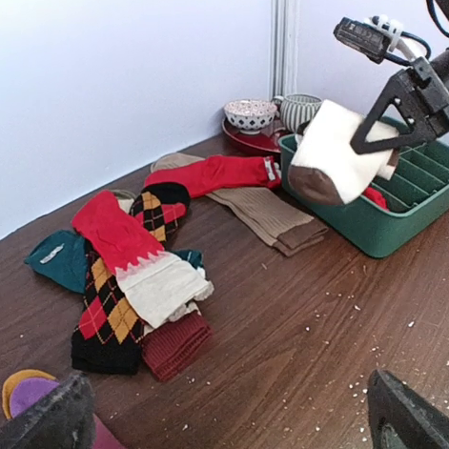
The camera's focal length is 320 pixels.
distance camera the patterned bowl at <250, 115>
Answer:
62.6 centimeters
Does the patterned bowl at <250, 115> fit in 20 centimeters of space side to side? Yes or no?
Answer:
yes
